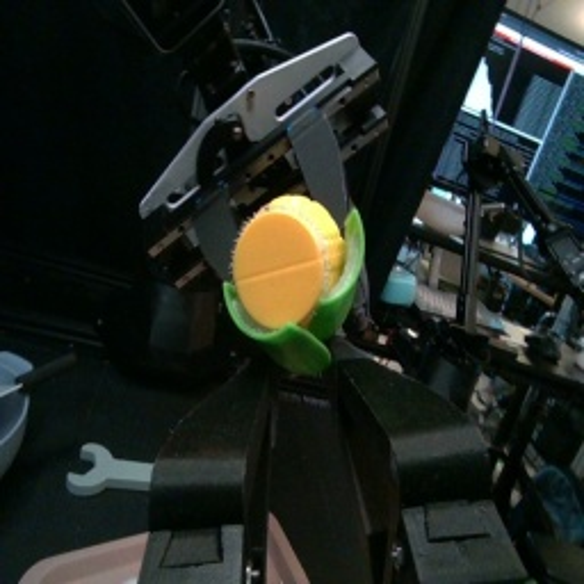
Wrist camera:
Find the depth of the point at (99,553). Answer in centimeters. I'd estimate 27.9 centimeters.
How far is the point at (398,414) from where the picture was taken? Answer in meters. Roughly 0.082 meters from the viewpoint.
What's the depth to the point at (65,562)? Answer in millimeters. Somewhere near 267 millimeters.
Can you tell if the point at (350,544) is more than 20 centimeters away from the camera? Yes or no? Yes
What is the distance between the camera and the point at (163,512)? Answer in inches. That's 2.8 inches.
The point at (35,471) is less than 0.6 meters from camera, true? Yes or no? Yes
